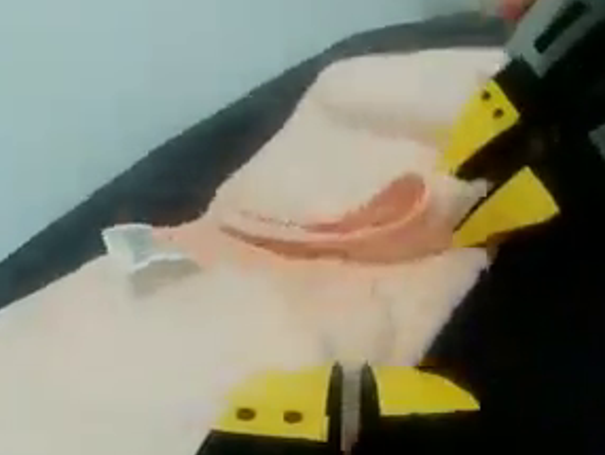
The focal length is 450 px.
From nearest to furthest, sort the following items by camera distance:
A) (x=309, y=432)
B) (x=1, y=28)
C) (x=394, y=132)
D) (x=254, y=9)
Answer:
(x=309, y=432), (x=394, y=132), (x=1, y=28), (x=254, y=9)

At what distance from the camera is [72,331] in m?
0.177

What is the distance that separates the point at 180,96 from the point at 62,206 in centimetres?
19.3

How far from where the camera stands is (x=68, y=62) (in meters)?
0.416

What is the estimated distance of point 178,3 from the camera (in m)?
0.473

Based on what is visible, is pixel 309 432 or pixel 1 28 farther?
pixel 1 28

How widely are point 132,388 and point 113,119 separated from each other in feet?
1.285

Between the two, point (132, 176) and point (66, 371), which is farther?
point (132, 176)

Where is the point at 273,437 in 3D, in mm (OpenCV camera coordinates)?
(-7, 42, 82)

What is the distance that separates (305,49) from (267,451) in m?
0.605

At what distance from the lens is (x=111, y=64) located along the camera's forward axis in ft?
1.467

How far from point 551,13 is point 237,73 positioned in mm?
466

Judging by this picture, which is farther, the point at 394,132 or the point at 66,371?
the point at 394,132

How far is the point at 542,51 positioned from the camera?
0.143m

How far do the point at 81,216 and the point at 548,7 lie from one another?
1.397 feet

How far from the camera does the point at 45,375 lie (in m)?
0.162

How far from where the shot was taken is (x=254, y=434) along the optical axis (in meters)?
0.083

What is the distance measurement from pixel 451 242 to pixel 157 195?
10.71 inches

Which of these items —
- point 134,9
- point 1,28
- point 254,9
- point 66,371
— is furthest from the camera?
point 254,9

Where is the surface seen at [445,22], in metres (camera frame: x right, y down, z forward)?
(0.187, -0.272, 0.529)

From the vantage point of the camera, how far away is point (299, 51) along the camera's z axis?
59.9 cm

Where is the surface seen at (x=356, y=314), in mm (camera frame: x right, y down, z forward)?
(19, 31, 157)

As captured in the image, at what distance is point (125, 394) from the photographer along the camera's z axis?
151 millimetres
